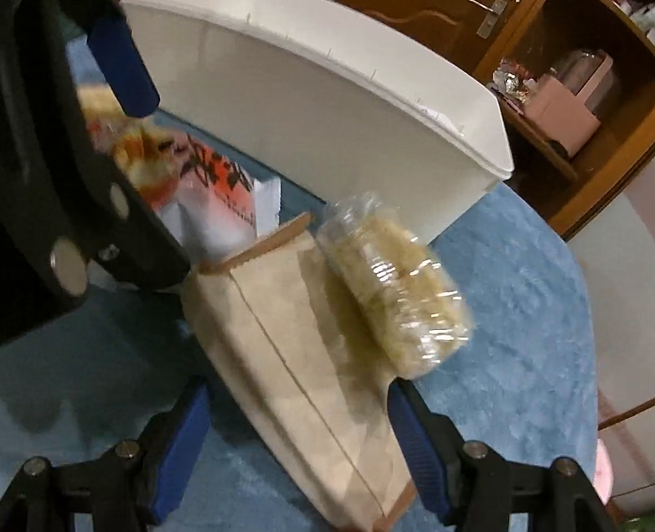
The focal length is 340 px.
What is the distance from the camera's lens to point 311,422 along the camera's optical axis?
0.104 metres

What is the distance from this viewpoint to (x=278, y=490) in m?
0.108

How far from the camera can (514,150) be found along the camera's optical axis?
3.414ft

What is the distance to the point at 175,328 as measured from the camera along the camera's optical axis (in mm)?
130

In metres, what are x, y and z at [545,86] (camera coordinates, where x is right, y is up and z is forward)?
(0.554, 0.458, 0.632)

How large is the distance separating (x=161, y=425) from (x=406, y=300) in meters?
0.083

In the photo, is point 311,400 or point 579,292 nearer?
point 311,400

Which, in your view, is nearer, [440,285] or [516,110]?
[440,285]

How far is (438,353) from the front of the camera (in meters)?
0.101

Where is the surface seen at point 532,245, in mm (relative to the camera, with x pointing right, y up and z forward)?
(223, 26, 319)

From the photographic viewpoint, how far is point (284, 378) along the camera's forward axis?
0.346 feet

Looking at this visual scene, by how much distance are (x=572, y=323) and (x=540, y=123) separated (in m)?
0.654

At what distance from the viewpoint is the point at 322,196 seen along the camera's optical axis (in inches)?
8.24

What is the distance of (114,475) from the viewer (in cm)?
5.5

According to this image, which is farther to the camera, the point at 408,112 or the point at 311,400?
the point at 408,112

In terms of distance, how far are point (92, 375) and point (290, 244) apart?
0.309 feet

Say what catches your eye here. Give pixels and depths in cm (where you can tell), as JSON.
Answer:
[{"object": "wooden shelf", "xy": [639, 127]}, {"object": "clear puffed-rice bar", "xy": [393, 293]}, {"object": "brown paper packet", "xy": [299, 371], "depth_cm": 10.8}]

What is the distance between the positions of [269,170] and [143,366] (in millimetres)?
144
